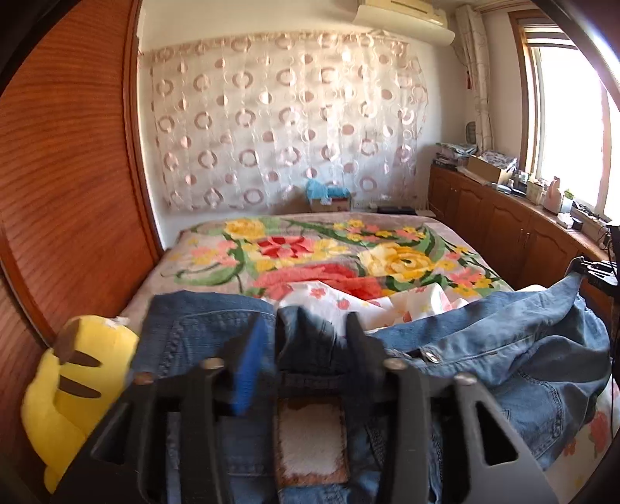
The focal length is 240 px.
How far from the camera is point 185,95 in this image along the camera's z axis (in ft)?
4.002

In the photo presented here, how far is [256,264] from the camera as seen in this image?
2.673 ft

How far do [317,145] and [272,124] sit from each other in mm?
352

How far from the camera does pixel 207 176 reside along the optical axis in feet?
5.113

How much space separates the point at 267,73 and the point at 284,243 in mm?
1240

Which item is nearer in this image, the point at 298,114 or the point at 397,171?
the point at 298,114

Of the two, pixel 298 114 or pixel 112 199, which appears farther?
pixel 298 114

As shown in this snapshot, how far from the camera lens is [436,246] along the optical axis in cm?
95.4

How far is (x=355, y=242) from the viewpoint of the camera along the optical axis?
981mm

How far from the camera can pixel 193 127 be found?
1358 mm

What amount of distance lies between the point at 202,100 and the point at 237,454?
71.29 inches

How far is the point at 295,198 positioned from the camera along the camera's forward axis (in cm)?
174.2

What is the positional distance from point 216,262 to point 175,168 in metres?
1.148

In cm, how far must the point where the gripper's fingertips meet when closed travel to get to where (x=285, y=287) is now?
56.4

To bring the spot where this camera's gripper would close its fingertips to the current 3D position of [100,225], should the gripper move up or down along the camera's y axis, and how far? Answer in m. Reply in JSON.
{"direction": "up", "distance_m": 0.152}

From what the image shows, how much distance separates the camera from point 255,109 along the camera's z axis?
1367mm

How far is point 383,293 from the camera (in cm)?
68.4

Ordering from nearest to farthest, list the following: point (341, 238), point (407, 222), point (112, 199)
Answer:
1. point (112, 199)
2. point (341, 238)
3. point (407, 222)

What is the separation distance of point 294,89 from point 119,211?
1342 mm

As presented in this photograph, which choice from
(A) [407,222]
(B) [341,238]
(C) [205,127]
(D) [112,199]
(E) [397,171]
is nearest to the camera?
(D) [112,199]

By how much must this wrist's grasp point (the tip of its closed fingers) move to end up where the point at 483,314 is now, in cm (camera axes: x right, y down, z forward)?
(18.4, 1.8, 6.3)

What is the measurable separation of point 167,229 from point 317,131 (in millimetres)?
1377

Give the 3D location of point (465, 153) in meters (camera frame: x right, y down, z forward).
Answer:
(1.175, -0.798, 1.339)

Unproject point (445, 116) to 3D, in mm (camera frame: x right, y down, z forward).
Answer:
(1166, -1215, 1471)

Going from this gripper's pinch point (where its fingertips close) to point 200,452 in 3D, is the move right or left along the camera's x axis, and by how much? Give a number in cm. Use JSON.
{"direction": "left", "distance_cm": 2.4}

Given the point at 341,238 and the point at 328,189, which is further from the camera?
the point at 328,189

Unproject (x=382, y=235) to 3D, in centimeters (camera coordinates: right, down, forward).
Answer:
(34.8, -12.1, 103.8)
